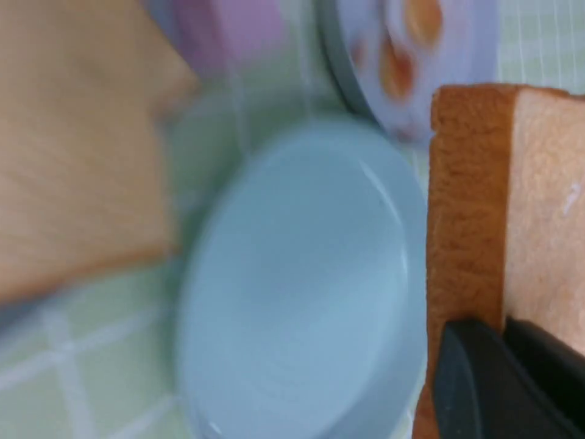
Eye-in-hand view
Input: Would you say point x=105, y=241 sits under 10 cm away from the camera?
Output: No
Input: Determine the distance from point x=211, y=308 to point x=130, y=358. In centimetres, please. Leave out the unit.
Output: 4.1
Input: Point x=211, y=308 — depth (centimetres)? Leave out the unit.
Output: 22.9
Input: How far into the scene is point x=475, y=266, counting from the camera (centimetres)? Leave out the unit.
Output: 10.8
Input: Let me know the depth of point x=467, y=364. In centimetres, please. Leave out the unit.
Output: 9.8
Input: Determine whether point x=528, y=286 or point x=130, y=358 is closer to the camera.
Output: point x=528, y=286
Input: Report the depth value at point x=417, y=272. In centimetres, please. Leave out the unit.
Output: 33.9
